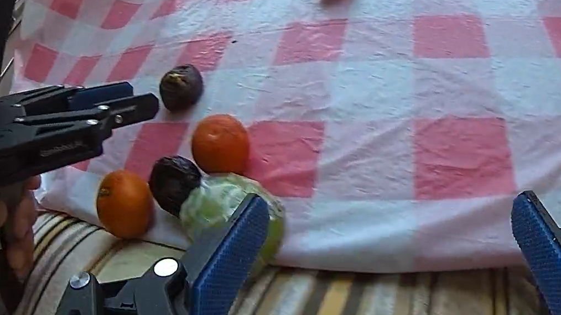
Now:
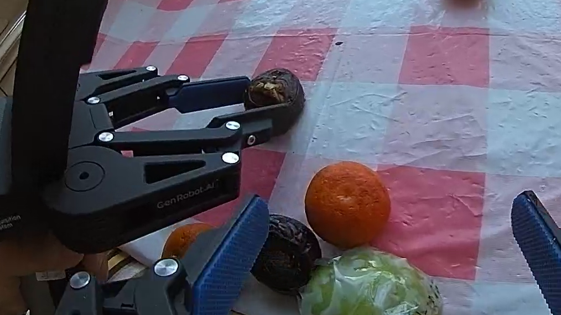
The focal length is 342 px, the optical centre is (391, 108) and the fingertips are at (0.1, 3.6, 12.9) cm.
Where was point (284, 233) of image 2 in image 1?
[176, 165]
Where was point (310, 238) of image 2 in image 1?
[194, 169]
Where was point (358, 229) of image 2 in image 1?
[221, 156]
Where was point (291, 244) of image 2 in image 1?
[180, 172]
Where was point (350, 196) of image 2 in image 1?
[216, 134]
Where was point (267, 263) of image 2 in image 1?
[167, 191]
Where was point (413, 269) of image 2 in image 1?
[264, 190]
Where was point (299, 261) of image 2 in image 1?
[185, 186]
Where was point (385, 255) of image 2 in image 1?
[241, 177]
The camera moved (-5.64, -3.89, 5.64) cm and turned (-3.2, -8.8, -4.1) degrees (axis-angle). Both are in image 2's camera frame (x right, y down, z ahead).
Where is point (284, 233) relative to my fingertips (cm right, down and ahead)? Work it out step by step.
In image 1: (176, 165)
Lens distortion: large, but it mostly cancels out here
Without the rotation = (176, 165) rotated by (3.2, 8.8, 4.1) degrees = (242, 129)
Shift in y = 129 - 233 = -104 px
Pixels from centre = 129 - 108 = 21 px
Depth = (focal length * move down - pixels from centre * move ahead) / shift = (342 * (-3.89) - 21 * 5.64) / (-104) = (-1330.38 - 118.44) / (-104) = -1448.82 / (-104) = 13.9 cm
Right of the camera ≈ -4.7 cm
Down from the camera ≈ 5.5 cm
Offset = (right, down, depth) - fingertips = (-4.7, 5.5, 13.9) - (0.1, 3.6, 12.9) = (-4.8, 1.9, 1.0) cm
Would the fingertips close on that exact spot? no
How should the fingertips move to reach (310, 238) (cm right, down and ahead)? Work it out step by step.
In image 1: (194, 169)
Lens distortion: large, but it mostly cancels out here
Without the rotation = (194, 169) rotated by (3.2, 8.8, 4.1) degrees = (257, 135)
Shift in y = 135 - 238 = -103 px
Pixels from centre = 135 - 108 = 27 px
Depth = (focal length * move down - pixels from centre * move ahead) / shift = (342 * (-3.89) - 27 * 5.64) / (-103) = (-1330.38 - 152.28) / (-103) = -1482.66 / (-103) = 14.4 cm
Right of the camera ≈ -3.7 cm
Down from the camera ≈ 5.9 cm
Offset = (right, down, depth) - fingertips = (-3.7, 5.9, 14.4) - (0.1, 3.6, 12.9) = (-3.8, 2.3, 1.5) cm
Would the fingertips close on that exact spot? no
